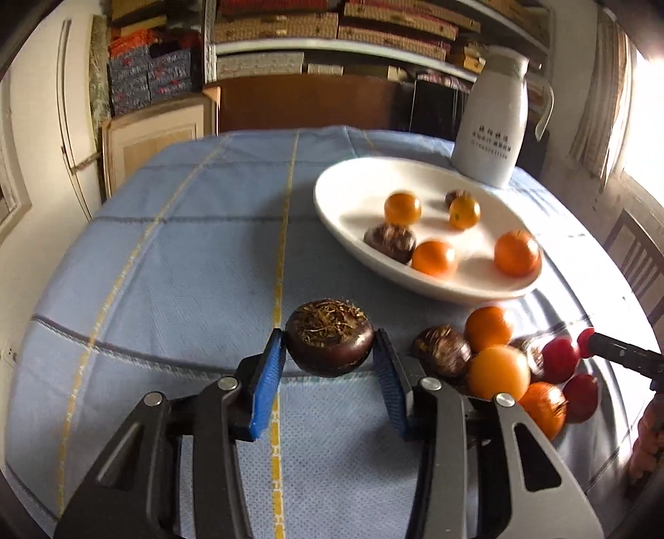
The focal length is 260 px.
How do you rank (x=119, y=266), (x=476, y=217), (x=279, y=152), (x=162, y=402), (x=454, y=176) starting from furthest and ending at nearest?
(x=279, y=152), (x=454, y=176), (x=476, y=217), (x=119, y=266), (x=162, y=402)

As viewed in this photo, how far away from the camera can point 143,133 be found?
811 mm

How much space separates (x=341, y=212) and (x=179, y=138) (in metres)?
1.07

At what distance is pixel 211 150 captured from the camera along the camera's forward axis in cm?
42.3

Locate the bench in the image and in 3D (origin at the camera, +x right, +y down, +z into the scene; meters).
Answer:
(174, 231), at (-0.165, -0.044, 0.236)

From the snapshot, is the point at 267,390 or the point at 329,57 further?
the point at 329,57

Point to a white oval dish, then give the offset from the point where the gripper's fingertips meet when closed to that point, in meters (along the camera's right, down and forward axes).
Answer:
[418,281], offset (0.058, -0.030, 0.026)

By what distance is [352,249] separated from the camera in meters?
0.18

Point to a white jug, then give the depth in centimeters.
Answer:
[491,120], 33.7 centimeters

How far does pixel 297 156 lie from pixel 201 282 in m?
0.30

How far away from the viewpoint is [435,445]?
1.99 inches

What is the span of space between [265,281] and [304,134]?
43.4 cm

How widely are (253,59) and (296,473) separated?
4.288 feet

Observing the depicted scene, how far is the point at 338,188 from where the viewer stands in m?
0.27

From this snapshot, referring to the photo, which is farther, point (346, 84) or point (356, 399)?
point (346, 84)

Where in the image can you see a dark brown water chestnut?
(329, 336)

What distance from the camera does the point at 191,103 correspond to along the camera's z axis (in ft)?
2.64

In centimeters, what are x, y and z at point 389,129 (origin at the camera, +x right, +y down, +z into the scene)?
(29.1, -69.4, 106.6)

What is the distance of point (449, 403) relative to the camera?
0.217ft

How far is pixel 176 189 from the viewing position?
302mm

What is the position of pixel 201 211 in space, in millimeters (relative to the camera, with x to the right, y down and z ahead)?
(-148, -71, 264)
